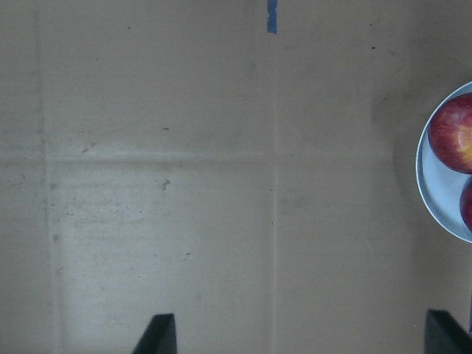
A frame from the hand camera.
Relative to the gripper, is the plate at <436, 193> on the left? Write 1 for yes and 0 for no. 0
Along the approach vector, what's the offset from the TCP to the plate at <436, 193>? 11.3 in
